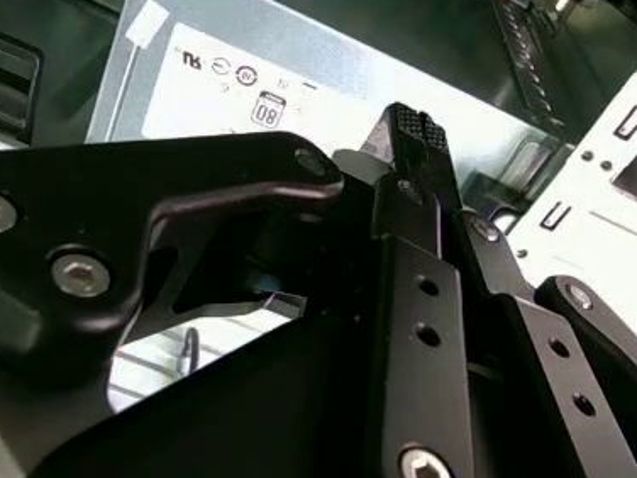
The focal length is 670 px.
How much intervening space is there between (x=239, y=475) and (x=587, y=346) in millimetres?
65

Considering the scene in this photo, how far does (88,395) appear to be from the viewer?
0.244 feet

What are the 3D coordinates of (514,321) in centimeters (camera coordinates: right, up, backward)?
(2.8, -1.2, -9.7)

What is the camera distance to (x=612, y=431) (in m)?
0.081

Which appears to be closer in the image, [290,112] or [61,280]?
[61,280]

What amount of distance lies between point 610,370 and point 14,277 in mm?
85

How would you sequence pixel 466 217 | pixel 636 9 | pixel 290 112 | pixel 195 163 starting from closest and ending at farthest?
pixel 195 163
pixel 466 217
pixel 636 9
pixel 290 112

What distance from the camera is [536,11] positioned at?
0.313 metres

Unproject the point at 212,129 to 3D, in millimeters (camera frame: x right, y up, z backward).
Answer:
(-34, 36, -219)

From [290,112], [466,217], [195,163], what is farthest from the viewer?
[290,112]

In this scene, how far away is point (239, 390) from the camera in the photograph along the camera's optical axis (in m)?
0.076

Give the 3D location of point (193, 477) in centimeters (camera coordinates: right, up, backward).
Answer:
(-1.1, -2.2, -6.5)

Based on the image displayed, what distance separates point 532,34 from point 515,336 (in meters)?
0.233

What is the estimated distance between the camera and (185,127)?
8.65 inches

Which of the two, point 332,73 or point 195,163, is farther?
point 332,73

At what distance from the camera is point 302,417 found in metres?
0.076

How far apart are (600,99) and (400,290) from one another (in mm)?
167

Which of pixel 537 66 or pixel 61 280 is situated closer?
pixel 61 280

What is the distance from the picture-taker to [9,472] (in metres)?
0.066

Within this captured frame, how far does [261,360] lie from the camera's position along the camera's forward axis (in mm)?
82

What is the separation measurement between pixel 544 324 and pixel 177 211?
5.5 centimetres

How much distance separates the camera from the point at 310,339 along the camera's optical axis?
8.8cm

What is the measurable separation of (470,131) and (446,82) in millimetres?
18
